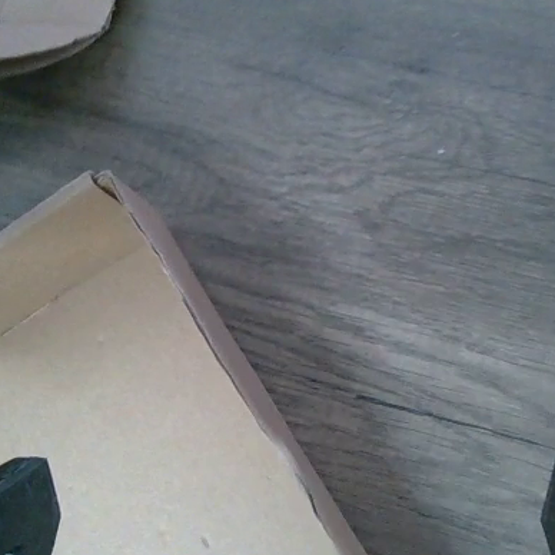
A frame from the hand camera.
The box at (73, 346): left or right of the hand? left
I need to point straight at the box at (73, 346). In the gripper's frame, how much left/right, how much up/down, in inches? left by 4.2 inches and down by 2.5 inches
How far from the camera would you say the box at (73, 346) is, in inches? around 10.3 inches
